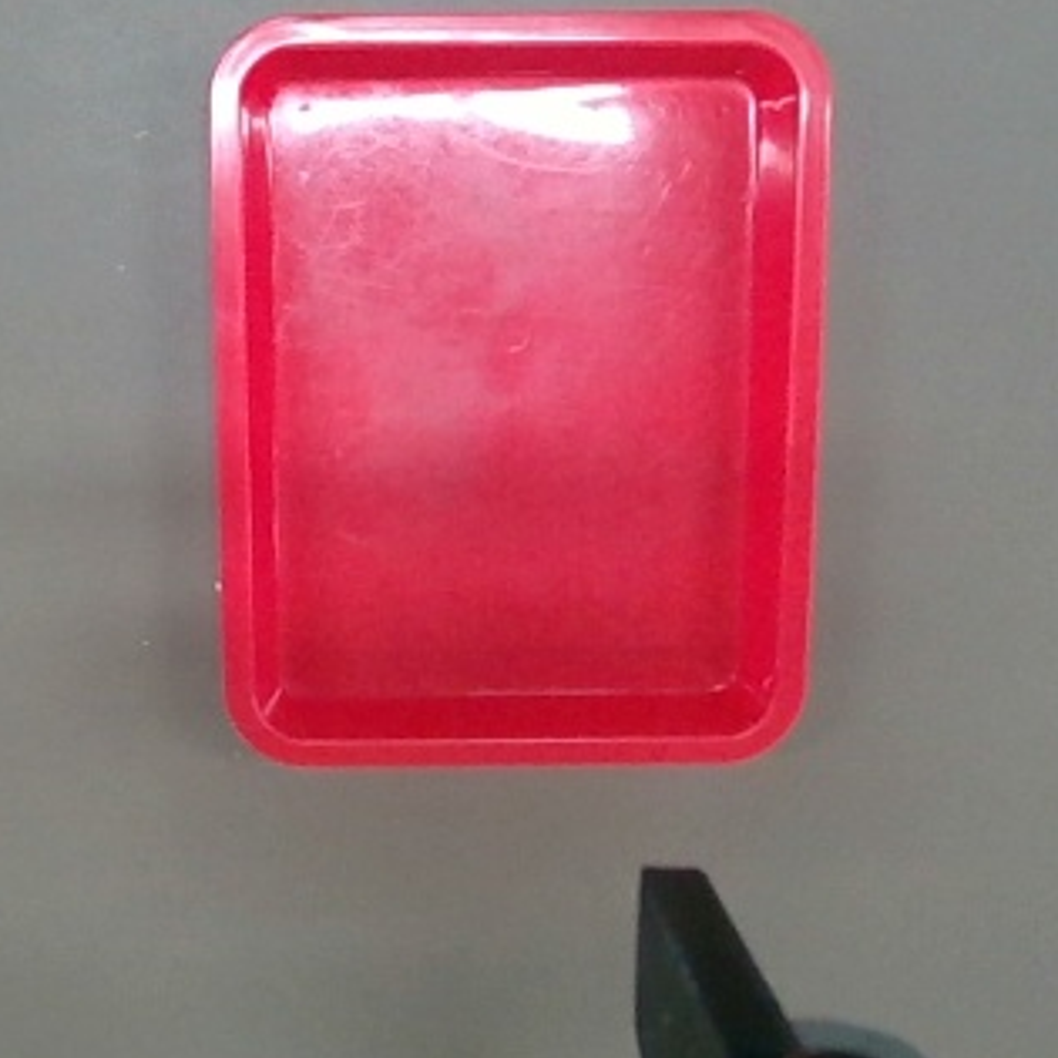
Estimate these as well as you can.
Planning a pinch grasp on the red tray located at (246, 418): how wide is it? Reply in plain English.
About 26.5 centimetres, judging by the image.

